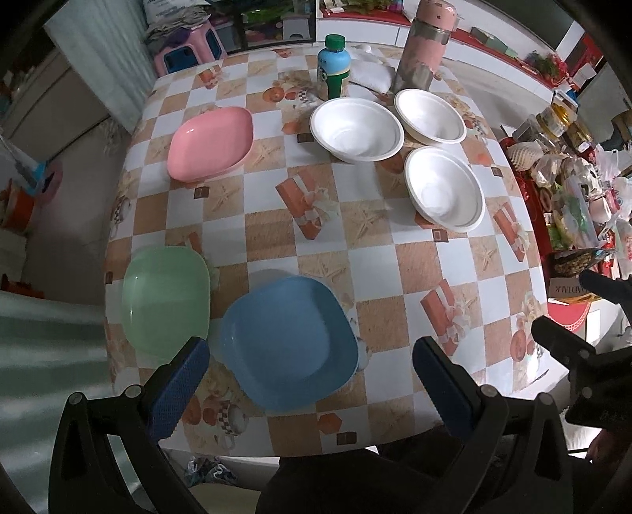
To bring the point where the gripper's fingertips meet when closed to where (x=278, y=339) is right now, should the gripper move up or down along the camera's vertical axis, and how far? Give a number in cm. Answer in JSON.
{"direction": "down", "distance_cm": 4.5}

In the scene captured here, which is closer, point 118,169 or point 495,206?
point 495,206

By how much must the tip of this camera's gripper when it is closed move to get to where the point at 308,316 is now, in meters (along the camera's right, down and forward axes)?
(-0.001, 0.019, 0.146)

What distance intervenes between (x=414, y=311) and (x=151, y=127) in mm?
543

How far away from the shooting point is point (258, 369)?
26.2cm

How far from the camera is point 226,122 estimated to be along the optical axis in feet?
1.07

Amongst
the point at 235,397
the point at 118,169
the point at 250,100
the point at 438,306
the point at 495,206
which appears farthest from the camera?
the point at 118,169

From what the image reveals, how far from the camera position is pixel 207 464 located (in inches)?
25.16

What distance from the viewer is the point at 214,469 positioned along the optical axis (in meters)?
0.62

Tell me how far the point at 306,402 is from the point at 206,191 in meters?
0.30

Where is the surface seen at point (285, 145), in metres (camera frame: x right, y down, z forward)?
(-0.036, -0.183, 0.323)

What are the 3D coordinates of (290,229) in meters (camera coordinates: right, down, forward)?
(-0.024, -0.050, 0.298)

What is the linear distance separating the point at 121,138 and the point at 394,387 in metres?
1.74

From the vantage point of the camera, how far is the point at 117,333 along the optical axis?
263 millimetres

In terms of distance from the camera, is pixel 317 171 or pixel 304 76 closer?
pixel 317 171

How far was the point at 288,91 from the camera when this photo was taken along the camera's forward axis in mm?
349

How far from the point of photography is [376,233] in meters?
0.30

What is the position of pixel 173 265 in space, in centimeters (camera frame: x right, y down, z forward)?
(-17.4, -0.5, 27.6)

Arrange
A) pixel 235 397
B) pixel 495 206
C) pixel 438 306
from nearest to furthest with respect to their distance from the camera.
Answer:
pixel 235 397, pixel 438 306, pixel 495 206

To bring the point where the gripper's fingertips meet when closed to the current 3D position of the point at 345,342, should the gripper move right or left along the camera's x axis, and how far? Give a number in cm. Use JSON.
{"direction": "right", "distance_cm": 4.0}

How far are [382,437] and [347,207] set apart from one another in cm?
30.1

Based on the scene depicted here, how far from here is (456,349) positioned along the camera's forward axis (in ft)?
0.88

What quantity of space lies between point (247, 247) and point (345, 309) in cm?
13.9

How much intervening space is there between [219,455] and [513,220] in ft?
1.88

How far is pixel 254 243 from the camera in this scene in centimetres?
29.4

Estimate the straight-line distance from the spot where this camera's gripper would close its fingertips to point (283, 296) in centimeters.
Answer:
14.8

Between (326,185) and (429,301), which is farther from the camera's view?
(326,185)
